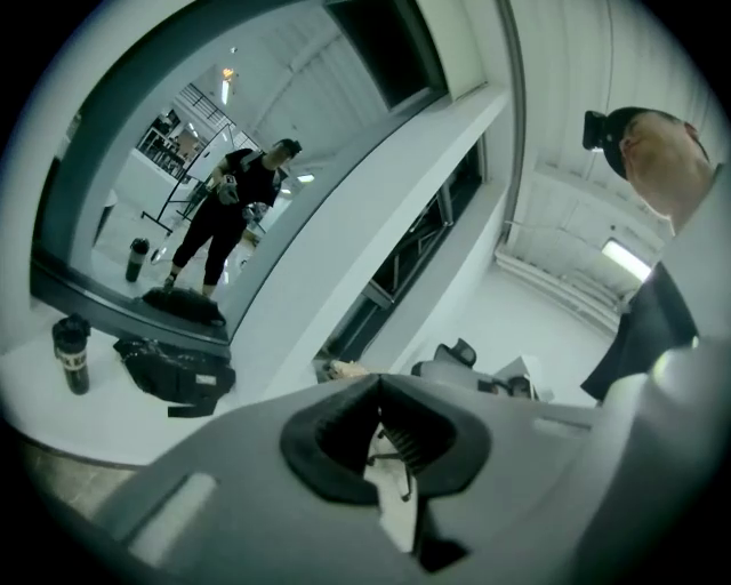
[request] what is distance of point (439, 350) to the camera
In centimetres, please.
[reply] 126.4 centimetres.
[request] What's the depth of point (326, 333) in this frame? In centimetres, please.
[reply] 46.1 centimetres.
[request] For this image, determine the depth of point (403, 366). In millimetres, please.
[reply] 1262 millimetres.
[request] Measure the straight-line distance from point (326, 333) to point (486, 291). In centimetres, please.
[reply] 242.7 centimetres.
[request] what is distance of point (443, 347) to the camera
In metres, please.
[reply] 1.274 metres.
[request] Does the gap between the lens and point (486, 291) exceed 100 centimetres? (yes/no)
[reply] Yes.
